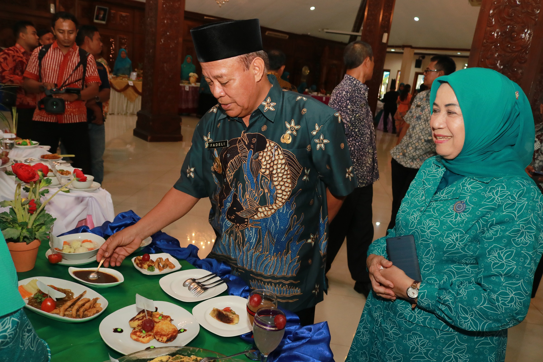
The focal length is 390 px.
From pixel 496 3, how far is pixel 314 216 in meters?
2.09

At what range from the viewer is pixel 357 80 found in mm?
2756

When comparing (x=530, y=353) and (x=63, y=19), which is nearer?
(x=530, y=353)

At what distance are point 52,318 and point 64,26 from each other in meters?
2.74

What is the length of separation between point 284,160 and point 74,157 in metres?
2.95

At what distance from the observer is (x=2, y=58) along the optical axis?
3.76 metres

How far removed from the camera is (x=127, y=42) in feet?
39.5

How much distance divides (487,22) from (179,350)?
272 centimetres

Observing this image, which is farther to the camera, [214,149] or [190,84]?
[190,84]

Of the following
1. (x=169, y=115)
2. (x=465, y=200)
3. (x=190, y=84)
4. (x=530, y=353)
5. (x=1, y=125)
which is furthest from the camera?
(x=190, y=84)

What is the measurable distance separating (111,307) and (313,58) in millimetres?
16782

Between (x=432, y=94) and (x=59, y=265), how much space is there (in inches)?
53.6

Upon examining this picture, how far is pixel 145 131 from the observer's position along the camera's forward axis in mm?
7301

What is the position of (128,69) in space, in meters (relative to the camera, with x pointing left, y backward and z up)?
(3.81, -10.50, 2.97)

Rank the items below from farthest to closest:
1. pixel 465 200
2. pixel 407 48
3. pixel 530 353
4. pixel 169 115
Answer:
pixel 407 48 → pixel 169 115 → pixel 530 353 → pixel 465 200

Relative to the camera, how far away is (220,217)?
4.77ft

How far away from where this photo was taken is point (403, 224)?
126 centimetres

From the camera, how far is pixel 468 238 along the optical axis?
1076 mm

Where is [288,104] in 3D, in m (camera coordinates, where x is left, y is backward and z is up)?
(-0.06, -1.42, 0.27)

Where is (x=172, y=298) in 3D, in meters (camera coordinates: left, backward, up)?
(0.31, -1.24, -0.37)

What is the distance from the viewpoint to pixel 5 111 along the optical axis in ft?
12.4

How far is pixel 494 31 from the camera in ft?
8.32

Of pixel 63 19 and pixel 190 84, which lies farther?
pixel 190 84
